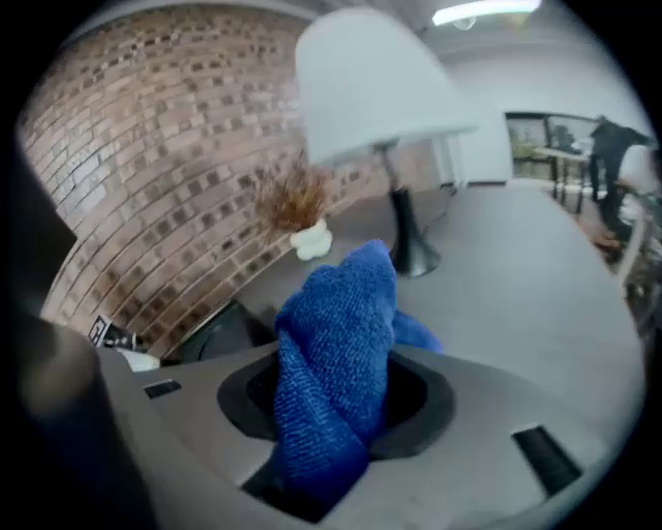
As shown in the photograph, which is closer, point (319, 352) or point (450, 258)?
point (319, 352)

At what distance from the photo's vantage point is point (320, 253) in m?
0.407

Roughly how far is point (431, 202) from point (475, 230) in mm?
227

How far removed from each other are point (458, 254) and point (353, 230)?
306mm

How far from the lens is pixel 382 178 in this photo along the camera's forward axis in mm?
1103

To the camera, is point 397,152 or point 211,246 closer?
point 211,246

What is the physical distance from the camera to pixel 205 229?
0.447m

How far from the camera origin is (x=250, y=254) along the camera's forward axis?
1.873 ft

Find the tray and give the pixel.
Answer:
(222,326)

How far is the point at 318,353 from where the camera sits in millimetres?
64

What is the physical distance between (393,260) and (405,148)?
71.63 inches

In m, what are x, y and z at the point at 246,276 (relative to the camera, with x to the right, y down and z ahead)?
(-0.335, 0.055, 0.570)

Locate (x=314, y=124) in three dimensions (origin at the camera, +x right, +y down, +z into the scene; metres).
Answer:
(-0.018, -0.152, 0.138)

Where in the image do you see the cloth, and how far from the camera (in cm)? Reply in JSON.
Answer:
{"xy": [337, 342], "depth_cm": 6.4}

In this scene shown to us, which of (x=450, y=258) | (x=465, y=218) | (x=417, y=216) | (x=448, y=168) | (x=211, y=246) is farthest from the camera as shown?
(x=448, y=168)

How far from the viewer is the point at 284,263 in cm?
47.5

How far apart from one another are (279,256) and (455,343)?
2.116 feet

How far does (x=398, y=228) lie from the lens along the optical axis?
238 mm

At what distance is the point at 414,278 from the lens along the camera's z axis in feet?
0.749
